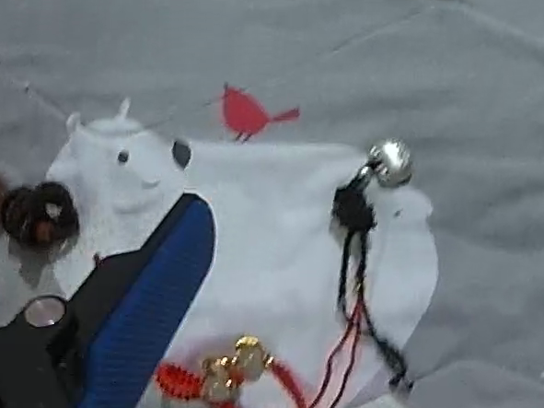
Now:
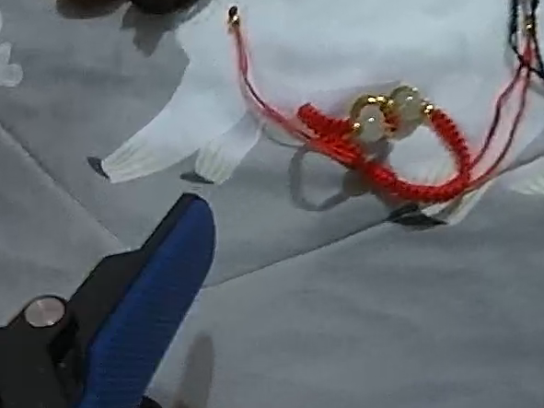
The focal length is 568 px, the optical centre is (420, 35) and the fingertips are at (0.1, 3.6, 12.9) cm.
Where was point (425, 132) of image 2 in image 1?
[269, 378]
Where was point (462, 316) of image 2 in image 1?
out of view
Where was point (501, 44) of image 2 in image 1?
[332, 304]
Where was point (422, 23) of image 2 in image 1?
[262, 277]
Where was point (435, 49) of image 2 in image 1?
[274, 305]
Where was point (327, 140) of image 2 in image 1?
[183, 390]
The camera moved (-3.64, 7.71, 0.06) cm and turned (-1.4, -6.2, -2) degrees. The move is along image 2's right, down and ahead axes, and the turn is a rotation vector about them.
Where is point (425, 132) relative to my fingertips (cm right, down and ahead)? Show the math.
In image 1: (269, 378)
Lens distortion: too large to triangulate
Estimated depth ≈ 15.8 cm
Right of the camera = (x − centre x) × depth / focal length = (425 − 420) × 15.8 / 568 = 0.1 cm
Down from the camera = (y − centre y) × depth / focal length = (132 − 35) × 15.8 / 568 = 2.7 cm
Offset = (right, down, depth) − fingertips = (0.1, 2.7, 15.8) − (0.1, 3.6, 12.9) = (0.0, -0.9, 2.9) cm
Would the fingertips close on that exact spot? no
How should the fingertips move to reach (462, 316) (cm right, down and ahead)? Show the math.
In image 1: out of view, so can't triangulate
Estimated depth ≈ 13.4 cm
Right of the camera ≈ 1.1 cm
Down from the camera ≈ 7.3 cm
Offset = (right, down, depth) − fingertips = (1.1, 7.3, 13.4) − (0.1, 3.6, 12.9) = (1.0, 3.7, 0.5) cm
Would the fingertips close on that exact spot? no
